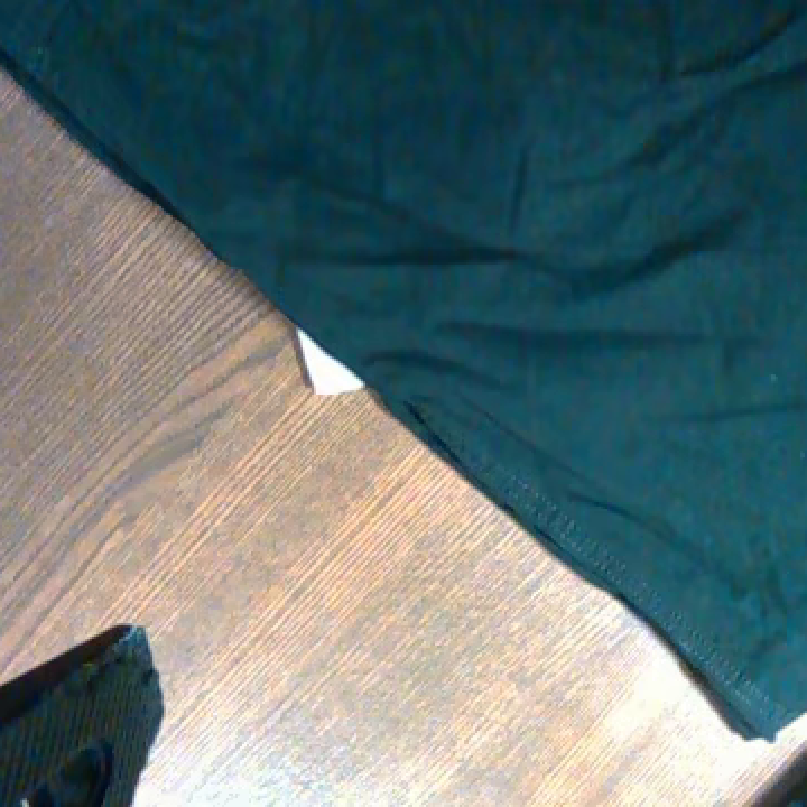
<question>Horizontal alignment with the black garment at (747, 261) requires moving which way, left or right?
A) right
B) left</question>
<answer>A</answer>
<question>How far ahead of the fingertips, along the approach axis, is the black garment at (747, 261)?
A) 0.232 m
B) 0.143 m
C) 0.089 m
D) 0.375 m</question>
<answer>A</answer>
